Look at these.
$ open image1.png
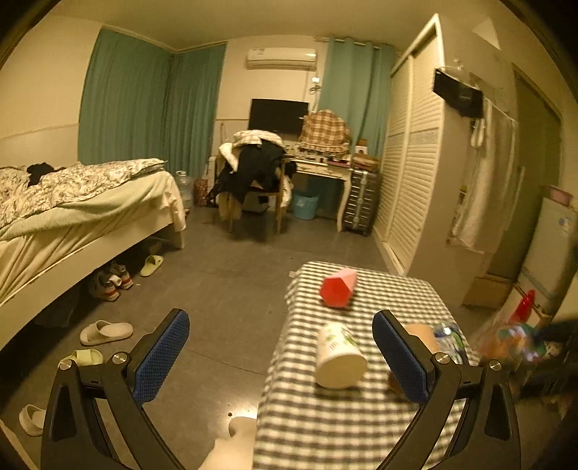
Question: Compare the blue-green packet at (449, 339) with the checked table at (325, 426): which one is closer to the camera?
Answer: the checked table

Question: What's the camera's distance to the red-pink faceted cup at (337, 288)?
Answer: 413mm

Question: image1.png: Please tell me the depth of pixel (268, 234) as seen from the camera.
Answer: 2072mm

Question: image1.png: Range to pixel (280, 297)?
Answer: 1250mm

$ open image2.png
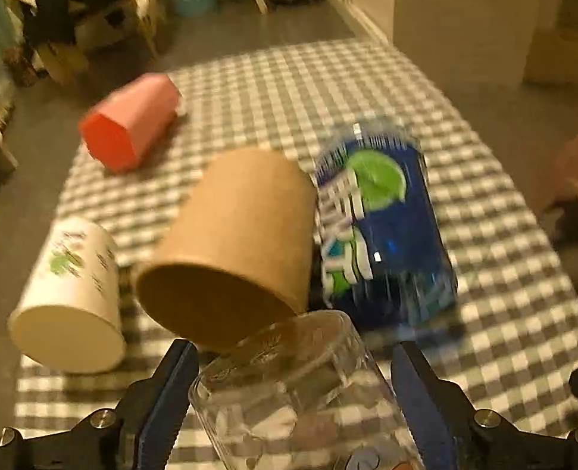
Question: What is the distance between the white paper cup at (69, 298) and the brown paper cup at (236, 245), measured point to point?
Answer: 96mm

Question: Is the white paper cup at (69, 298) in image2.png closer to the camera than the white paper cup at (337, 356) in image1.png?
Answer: yes

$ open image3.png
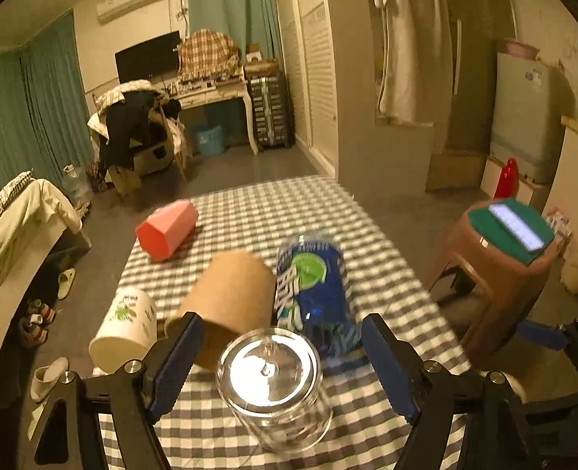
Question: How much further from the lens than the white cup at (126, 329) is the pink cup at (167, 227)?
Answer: 148mm

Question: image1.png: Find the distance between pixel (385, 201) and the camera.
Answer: 2078mm

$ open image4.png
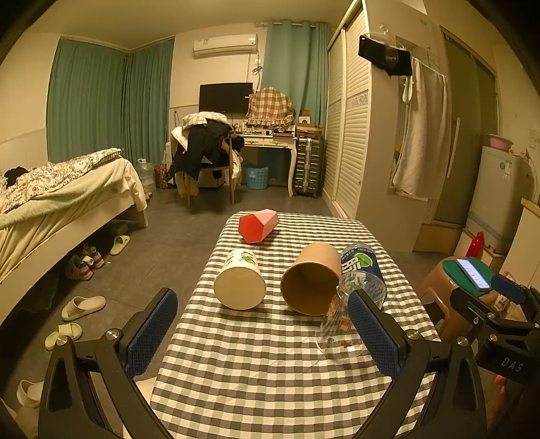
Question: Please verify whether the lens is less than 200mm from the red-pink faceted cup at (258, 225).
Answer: no

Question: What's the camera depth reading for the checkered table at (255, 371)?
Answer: 194mm

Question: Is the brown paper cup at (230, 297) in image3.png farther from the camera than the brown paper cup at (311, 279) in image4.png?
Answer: no

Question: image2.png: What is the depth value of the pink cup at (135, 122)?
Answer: 288mm

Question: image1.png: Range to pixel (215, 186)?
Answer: 1886mm

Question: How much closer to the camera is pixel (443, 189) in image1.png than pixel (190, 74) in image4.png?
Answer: 1229mm

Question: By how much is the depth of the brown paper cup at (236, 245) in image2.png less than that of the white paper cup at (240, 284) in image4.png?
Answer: 121mm

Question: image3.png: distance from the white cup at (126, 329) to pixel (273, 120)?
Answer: 2218mm

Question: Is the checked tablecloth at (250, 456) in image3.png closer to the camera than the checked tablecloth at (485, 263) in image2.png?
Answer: yes

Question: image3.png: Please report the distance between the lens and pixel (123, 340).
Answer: 161mm

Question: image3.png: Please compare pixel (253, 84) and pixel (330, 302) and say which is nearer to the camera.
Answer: pixel (330, 302)

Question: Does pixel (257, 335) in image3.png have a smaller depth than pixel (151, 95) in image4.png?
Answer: yes

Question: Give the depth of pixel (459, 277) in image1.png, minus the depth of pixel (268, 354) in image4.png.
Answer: 959mm

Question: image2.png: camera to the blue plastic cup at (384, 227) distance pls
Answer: 160mm

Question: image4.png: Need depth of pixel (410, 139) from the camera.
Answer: 987mm

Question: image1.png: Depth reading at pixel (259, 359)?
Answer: 841mm

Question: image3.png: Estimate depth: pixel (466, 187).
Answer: 1496mm

